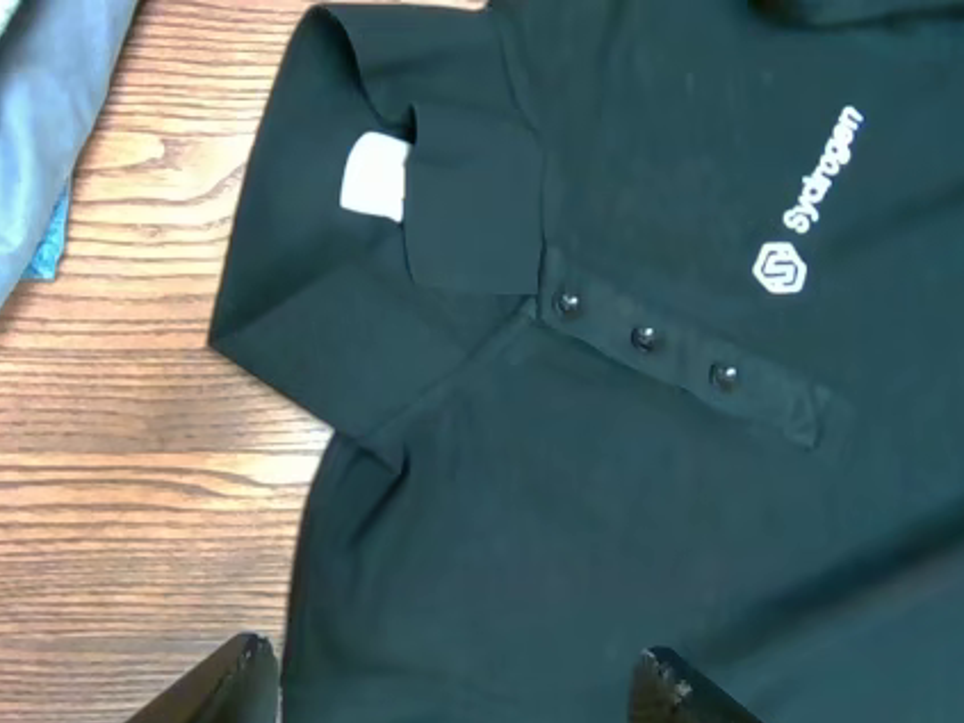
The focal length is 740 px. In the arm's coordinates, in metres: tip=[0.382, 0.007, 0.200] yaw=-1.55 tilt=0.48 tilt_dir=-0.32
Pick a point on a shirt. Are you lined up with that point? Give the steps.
Shirt: at (737, 368)
Spot straight below the gripper: (369, 494)
Error right in the picture ≈ 0.142 m
Error up in the picture ≈ 0.051 m
Picture right, in the arm's axes = (cos(yaw), sin(yaw)) = (cos(-1.55), sin(-1.55)) = (0.021, -1.000)
Picture up, in the arm's axes = (-sin(yaw), cos(yaw)) = (1.000, 0.021)
Move = error right × picture right + error up × picture up = 0.142 × (0.021, -1.000) + 0.051 × (1.000, 0.021) = (0.054, -0.141) m
New position = tip + move = (0.382, 0.007) + (0.054, -0.141) = (0.436, -0.134) m
Distance to move = √(0.054² + (-0.141)²) = 0.151 m
Lined up (within 0.02 m)? 0.151 ≥ 0.02, so no
